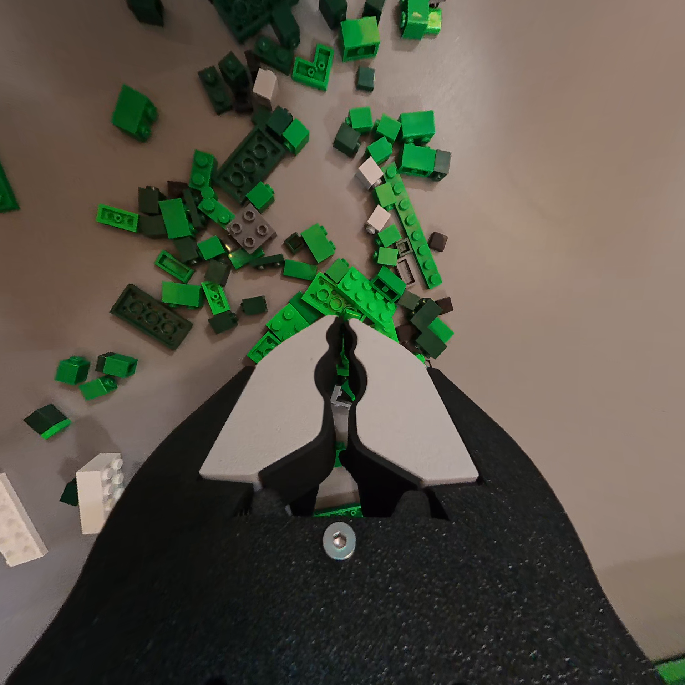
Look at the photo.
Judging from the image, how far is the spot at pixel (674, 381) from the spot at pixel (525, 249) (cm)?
13.9 cm.
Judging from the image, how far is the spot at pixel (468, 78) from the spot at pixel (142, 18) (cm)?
14.6 cm.
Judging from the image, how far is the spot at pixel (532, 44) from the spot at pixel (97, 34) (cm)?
19.7 cm.
